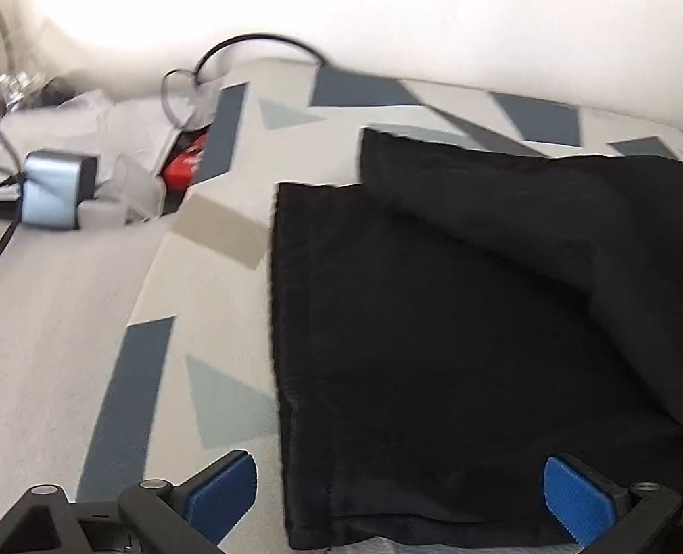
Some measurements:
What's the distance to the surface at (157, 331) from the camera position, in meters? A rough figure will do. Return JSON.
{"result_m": 0.25}
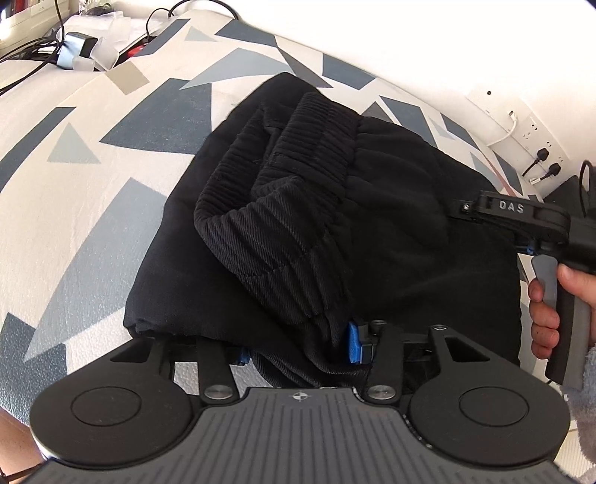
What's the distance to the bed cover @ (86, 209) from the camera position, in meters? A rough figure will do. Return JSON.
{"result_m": 0.17}
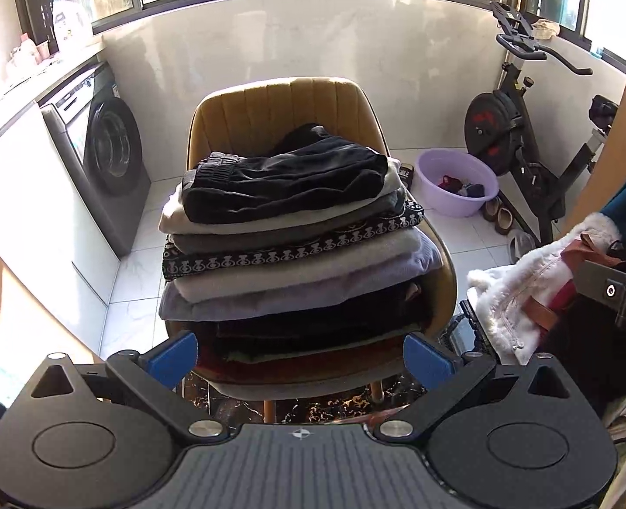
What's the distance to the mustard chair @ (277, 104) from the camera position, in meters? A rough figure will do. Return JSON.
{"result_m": 0.69}
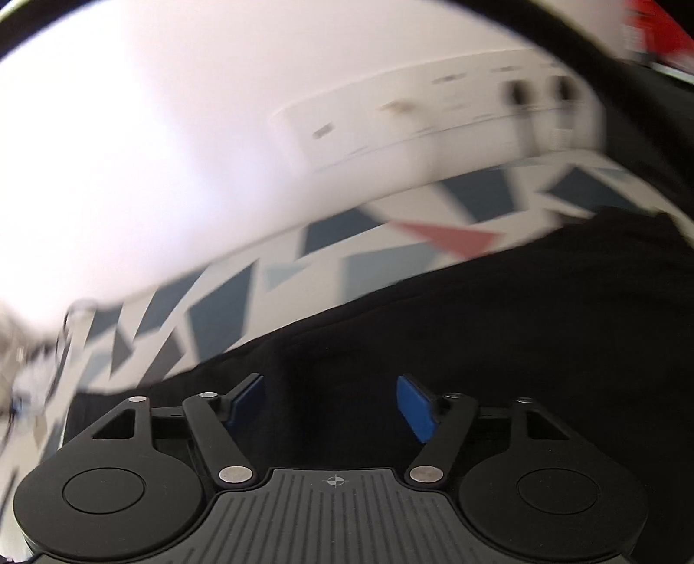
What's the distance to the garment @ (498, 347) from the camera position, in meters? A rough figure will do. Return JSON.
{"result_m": 0.19}
